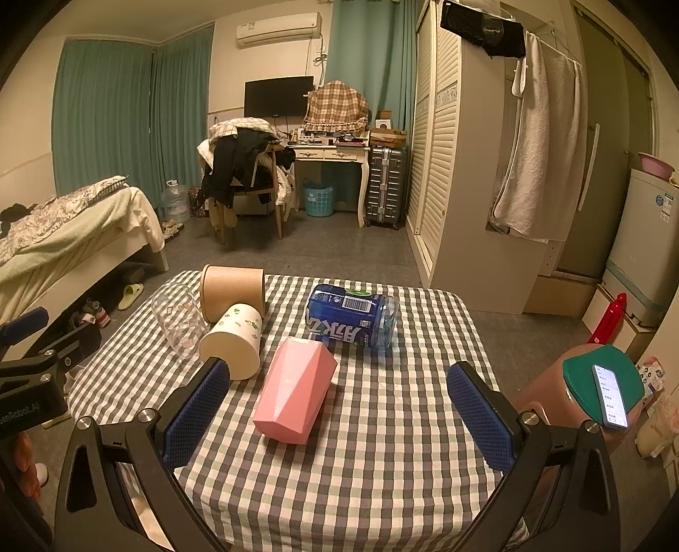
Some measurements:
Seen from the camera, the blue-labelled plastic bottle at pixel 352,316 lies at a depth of 0.31 meters.
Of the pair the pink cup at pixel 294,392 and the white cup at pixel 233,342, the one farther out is the white cup.
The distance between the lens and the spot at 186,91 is 2.13 meters.
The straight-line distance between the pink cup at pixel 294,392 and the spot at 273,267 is 1.43 meters.
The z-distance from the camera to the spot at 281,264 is 1.62 meters.
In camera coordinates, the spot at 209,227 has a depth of 2.17 meters.
